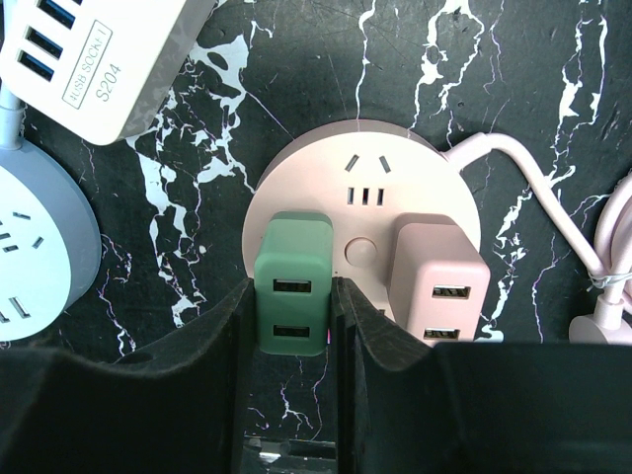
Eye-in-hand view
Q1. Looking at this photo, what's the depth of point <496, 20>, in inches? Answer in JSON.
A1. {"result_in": 6.4}

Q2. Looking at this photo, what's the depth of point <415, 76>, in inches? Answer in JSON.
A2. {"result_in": 6.7}

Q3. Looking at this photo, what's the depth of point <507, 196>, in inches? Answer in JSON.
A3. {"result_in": 7.6}

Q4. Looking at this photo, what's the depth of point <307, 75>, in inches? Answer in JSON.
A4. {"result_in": 6.8}

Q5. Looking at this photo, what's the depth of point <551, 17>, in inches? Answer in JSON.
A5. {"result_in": 6.3}

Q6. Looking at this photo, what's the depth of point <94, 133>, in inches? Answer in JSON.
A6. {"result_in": 6.0}

